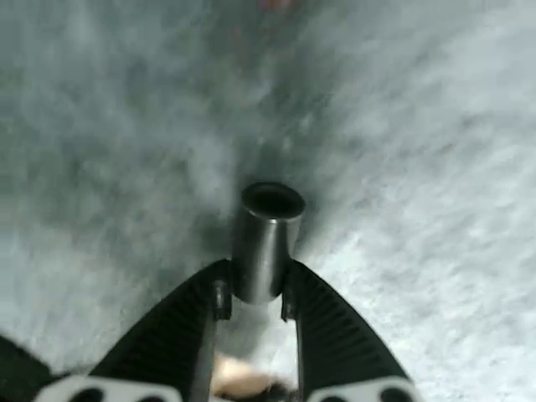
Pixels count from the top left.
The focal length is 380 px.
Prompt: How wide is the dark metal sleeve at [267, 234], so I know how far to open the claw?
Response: 1.7 centimeters

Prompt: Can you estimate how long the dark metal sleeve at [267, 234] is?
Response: 3.8 centimeters

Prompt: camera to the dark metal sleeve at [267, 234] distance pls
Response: 9.8 centimeters

